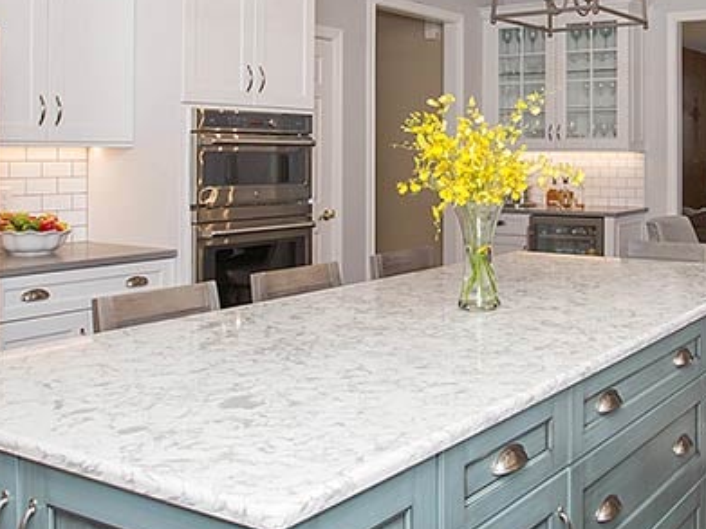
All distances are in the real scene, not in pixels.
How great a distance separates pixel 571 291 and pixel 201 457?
1717 mm

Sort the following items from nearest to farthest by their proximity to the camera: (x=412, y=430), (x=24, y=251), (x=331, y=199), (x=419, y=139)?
(x=412, y=430)
(x=419, y=139)
(x=24, y=251)
(x=331, y=199)

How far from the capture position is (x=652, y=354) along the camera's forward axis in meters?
2.31

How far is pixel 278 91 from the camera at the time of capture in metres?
4.81

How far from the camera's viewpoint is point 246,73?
465 centimetres

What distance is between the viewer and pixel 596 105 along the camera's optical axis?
689 cm

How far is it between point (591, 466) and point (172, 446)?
3.06 ft

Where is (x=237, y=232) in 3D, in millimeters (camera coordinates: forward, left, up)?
(4627, 515, 163)

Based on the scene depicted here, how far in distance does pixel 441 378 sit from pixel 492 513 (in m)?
0.28

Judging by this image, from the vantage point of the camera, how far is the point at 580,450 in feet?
6.44

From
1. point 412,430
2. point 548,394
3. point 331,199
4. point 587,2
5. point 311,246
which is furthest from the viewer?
point 331,199

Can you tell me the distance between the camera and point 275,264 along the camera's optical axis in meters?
4.88

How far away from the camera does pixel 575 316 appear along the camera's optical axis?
2.45 meters

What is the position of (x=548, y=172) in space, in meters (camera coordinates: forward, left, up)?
(2.91, -0.61, 0.29)

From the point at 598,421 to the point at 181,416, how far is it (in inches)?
35.1

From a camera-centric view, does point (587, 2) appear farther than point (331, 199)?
No

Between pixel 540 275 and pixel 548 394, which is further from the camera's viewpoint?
pixel 540 275

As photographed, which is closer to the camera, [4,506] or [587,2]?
[4,506]

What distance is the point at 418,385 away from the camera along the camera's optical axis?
1789 mm

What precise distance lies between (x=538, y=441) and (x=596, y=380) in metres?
0.29

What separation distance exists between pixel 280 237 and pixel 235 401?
3.16 meters

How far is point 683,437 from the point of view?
2540mm

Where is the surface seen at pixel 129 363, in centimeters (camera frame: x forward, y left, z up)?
(207, 44, -19)
